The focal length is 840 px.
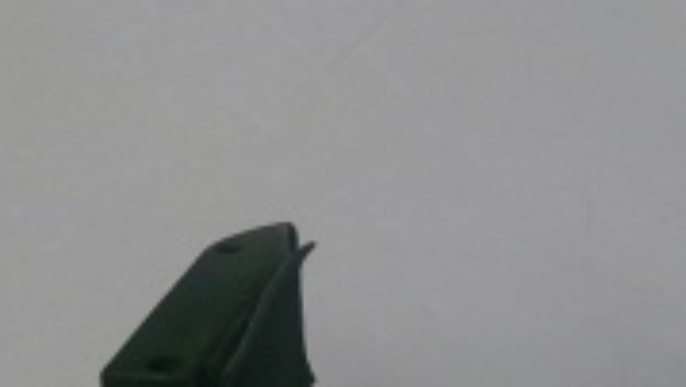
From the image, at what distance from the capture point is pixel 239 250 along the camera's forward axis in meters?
0.09

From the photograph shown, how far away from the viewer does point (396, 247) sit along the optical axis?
0.603 ft

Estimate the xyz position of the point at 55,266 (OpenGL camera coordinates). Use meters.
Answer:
(-0.064, -0.017, -0.199)

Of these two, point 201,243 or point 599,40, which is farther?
point 599,40

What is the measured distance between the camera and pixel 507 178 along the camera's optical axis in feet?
0.63

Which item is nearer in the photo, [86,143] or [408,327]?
[408,327]

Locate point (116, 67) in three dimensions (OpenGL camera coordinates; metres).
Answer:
(-0.065, 0.036, -0.259)

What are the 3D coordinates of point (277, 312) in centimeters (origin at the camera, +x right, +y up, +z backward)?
(-0.6, -1.2, -8.8)

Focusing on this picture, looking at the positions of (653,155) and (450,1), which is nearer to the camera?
(653,155)

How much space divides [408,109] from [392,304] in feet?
0.22

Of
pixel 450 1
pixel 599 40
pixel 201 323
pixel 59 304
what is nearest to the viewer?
pixel 201 323

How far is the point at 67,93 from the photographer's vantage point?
25.3cm

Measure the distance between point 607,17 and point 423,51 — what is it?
5.4cm

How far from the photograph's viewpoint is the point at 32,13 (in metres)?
0.29

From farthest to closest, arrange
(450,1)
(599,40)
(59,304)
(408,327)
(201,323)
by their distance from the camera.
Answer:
(450,1), (599,40), (59,304), (408,327), (201,323)

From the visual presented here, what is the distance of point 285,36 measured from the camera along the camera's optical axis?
0.26 meters

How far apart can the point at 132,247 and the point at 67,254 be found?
0.049ft

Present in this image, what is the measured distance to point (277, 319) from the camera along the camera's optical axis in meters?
0.09

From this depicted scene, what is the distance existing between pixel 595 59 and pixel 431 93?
0.150 ft

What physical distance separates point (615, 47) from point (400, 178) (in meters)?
0.07

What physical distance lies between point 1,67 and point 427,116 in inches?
5.32

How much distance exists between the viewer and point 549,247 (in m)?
0.17

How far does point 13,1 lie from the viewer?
30.1 centimetres
